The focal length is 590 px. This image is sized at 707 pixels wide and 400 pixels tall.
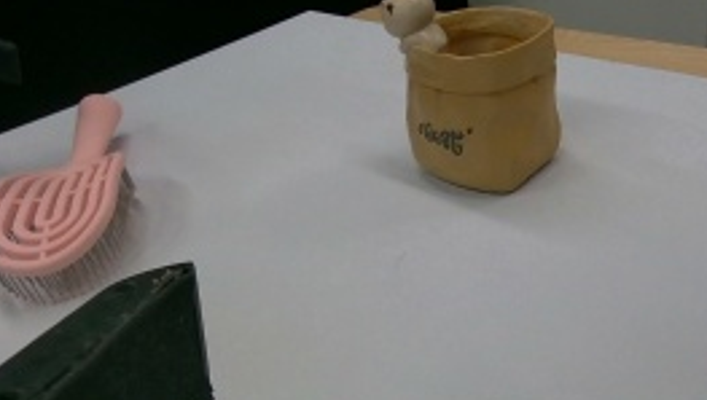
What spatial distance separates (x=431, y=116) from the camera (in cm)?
30.2

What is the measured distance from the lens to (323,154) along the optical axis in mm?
393

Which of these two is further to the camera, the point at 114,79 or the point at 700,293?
the point at 114,79

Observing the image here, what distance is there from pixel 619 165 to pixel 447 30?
4.70 inches

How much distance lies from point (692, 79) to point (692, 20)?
1.14 meters

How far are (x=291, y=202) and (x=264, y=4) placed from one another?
47.64 inches

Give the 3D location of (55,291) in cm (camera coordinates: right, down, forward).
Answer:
(-15.5, 4.9, 32.8)

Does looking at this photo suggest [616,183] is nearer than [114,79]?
Yes

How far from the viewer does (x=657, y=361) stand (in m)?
0.19

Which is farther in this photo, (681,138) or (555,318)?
(681,138)

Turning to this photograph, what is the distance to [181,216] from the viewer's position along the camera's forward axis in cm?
36.8

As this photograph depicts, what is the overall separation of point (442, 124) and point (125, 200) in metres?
0.22

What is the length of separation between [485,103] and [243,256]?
0.15 metres

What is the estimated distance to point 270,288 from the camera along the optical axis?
28.7 centimetres

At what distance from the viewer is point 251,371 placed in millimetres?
242

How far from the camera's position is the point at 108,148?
48.9cm

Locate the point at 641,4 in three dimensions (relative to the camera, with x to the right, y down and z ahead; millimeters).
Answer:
(687, -472, 1350)

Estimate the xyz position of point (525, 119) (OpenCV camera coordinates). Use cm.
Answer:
(8.6, -4.0, 28.6)

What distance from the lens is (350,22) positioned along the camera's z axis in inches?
25.35

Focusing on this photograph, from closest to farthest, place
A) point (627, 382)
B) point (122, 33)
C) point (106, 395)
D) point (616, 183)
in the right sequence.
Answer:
point (106, 395)
point (627, 382)
point (616, 183)
point (122, 33)

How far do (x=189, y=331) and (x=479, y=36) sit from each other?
0.28m

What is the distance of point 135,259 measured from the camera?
33.9 centimetres

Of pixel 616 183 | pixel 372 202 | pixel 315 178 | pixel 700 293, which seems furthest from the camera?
pixel 315 178
